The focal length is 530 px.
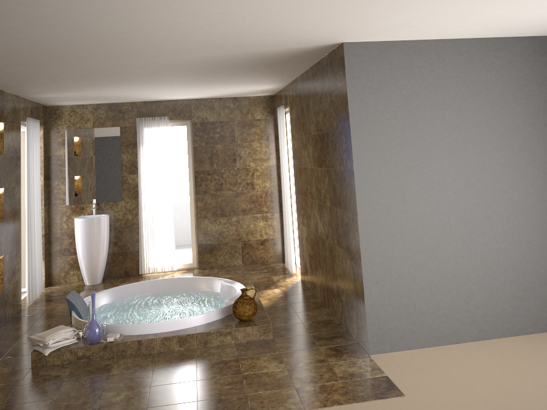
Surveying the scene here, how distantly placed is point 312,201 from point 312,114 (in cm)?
100

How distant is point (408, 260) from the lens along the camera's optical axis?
4485 mm

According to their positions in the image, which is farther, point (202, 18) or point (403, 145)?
point (403, 145)

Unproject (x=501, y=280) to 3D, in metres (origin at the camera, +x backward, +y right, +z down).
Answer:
(-4.62, 1.89, 0.60)

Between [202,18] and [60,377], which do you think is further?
[60,377]

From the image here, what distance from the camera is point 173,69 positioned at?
507 centimetres

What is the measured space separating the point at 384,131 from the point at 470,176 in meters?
0.83

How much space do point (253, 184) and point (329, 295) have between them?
112 inches

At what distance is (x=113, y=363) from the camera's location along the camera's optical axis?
185 inches

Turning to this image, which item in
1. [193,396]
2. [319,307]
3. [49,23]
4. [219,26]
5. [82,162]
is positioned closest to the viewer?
[49,23]

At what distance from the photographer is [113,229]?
7836 millimetres

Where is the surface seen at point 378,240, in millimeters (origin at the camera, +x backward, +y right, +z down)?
(-4435, 844, 273)

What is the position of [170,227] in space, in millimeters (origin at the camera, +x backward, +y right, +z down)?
(-7911, -1486, 308)

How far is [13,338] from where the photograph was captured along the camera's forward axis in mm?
5510

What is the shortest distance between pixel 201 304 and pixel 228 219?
2275 mm

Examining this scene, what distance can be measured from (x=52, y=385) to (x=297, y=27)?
3225 millimetres

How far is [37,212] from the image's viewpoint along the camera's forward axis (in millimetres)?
7000

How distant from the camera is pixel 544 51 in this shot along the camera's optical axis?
4534mm

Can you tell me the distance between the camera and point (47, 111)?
754cm

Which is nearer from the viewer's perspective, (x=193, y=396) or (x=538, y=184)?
(x=193, y=396)

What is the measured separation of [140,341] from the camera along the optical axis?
4.83m

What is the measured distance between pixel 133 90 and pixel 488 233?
14.1 feet

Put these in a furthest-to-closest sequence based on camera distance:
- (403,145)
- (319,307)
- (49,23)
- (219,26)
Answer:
(319,307), (403,145), (219,26), (49,23)
